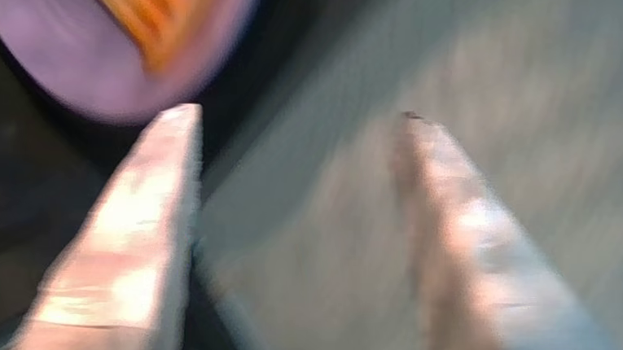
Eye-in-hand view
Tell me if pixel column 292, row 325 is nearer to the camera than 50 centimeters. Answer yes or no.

Yes

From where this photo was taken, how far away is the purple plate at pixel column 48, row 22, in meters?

I'd say 0.235 meters.

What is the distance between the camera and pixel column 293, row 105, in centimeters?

Approximately 27.2 centimeters.

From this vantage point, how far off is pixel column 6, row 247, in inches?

About 10.0 inches from the camera.

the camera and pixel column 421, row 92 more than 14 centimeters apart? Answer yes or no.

Yes

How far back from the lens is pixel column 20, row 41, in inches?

That's 9.2 inches.

